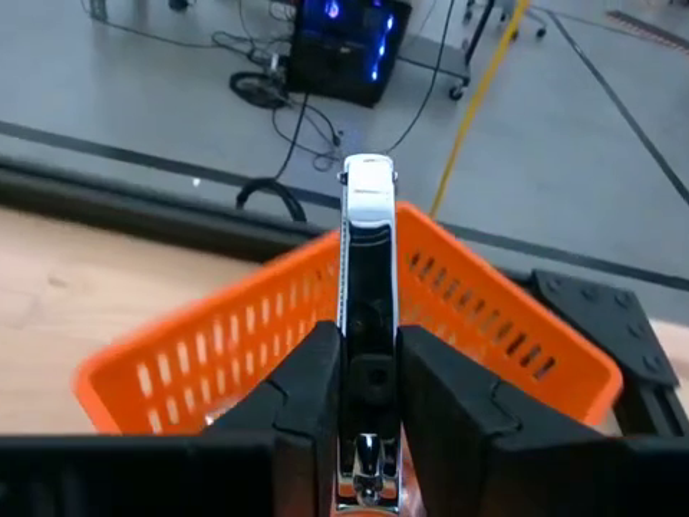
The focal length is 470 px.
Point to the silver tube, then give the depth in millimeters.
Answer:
(366, 246), 104 millimeters

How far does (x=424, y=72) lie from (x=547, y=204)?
1.15 meters

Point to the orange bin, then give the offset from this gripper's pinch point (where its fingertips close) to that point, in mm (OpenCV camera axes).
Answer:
(434,310), offset (37, 5, 106)

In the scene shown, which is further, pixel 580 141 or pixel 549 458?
pixel 580 141

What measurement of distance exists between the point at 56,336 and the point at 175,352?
78 mm

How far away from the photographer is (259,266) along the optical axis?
241 millimetres

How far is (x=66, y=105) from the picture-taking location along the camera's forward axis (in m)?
1.70

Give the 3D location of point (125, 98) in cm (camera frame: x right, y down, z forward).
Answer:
(-89.0, -65.0, 183.1)

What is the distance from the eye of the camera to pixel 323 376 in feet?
0.25

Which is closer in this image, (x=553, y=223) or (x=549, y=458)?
(x=549, y=458)

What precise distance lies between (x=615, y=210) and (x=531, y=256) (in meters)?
0.66

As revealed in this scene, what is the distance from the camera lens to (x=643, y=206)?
216.3 cm

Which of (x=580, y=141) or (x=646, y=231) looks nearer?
(x=646, y=231)

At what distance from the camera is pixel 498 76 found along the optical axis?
2.89m

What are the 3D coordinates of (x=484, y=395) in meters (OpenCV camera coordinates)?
(0.021, 0.021, 0.071)

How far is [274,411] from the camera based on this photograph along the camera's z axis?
0.208 ft

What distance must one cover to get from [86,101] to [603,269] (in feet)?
6.78

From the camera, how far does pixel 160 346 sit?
5.48 inches

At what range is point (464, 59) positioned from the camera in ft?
8.76
